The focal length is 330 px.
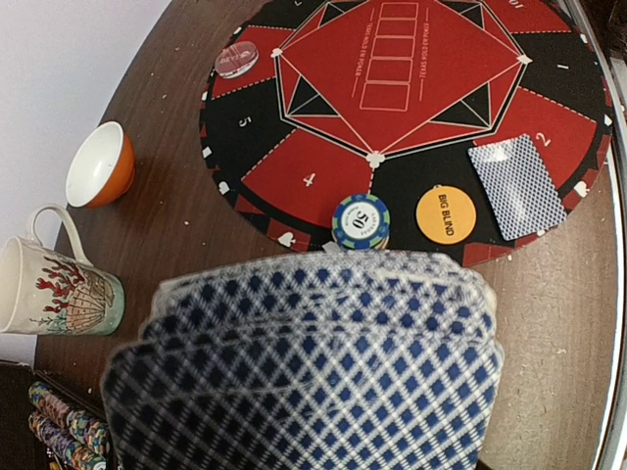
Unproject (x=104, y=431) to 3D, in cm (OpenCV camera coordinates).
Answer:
(-22.5, 19.2, 25.0)

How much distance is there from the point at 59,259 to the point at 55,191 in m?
0.254

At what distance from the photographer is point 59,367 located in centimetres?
33.9

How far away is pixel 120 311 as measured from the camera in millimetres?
318

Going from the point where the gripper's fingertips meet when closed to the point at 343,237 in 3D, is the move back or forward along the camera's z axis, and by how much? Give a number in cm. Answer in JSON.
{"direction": "forward", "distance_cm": 12.9}

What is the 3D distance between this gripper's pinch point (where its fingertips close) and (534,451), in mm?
212

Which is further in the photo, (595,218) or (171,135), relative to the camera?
(171,135)

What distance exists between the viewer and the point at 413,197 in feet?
0.857

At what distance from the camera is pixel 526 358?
205 millimetres

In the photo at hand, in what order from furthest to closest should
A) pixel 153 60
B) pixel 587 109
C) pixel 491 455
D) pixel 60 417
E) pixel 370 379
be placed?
pixel 153 60
pixel 60 417
pixel 587 109
pixel 491 455
pixel 370 379

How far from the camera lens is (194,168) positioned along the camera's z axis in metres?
0.344

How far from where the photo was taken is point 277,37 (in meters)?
0.367

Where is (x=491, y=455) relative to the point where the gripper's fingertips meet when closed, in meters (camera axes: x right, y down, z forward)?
(0.126, 0.107, 0.098)

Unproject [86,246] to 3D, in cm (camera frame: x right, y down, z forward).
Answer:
(-32.5, 0.2, 37.4)

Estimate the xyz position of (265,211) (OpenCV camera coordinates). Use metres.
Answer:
(-0.052, -0.031, 0.298)

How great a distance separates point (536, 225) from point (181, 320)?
0.262m

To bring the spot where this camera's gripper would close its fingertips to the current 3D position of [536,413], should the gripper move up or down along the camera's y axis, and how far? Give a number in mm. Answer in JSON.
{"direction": "down", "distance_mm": 75}

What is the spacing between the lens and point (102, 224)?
1.222ft

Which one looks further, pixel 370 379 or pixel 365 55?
pixel 365 55

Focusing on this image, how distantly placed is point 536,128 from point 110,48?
2.169ft

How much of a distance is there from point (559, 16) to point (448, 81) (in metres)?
0.210

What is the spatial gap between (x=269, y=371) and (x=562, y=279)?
0.841ft

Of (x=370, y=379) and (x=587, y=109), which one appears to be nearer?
(x=370, y=379)

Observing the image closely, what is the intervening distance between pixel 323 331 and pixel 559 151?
11.69 inches

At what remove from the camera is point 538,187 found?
0.229 meters

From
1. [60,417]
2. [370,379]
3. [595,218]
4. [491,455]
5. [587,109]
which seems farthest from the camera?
[60,417]

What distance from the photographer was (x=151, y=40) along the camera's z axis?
0.484 meters
